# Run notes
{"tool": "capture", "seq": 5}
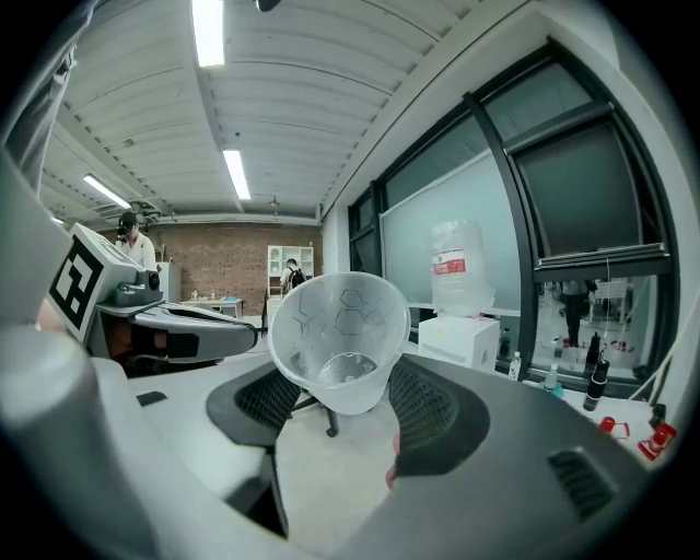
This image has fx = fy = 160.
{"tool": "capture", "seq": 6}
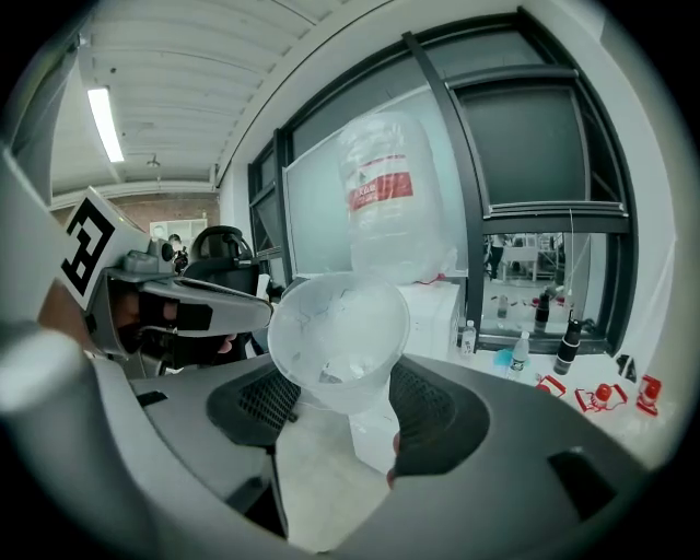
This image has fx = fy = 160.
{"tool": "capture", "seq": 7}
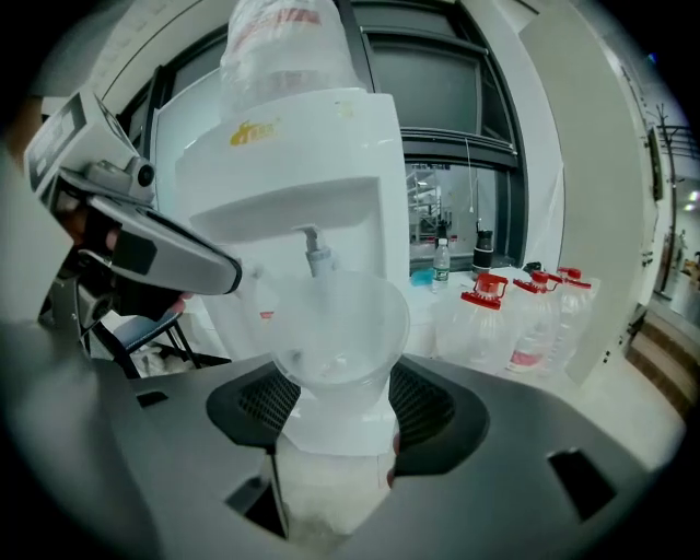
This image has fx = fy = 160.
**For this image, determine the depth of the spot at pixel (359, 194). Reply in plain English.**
Maybe 169 mm.

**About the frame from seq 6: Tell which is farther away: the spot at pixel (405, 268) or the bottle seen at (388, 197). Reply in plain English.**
The spot at pixel (405, 268) is the farther one.

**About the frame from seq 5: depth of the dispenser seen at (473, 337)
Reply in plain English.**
509 mm, roughly.

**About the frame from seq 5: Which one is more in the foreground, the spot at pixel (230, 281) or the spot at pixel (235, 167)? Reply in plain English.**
The spot at pixel (235, 167) is closer to the camera.

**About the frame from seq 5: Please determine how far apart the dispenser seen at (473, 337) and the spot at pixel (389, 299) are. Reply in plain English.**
651 mm

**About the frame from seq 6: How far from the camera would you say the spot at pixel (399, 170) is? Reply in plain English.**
It's roughly 313 mm from the lens.

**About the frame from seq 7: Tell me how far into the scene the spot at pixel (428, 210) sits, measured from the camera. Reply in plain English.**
About 1004 mm.

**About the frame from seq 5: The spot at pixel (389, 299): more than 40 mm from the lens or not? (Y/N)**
Y

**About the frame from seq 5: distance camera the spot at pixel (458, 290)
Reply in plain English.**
Close to 634 mm.

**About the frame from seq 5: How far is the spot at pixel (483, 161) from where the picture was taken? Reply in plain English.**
Estimated at 901 mm.

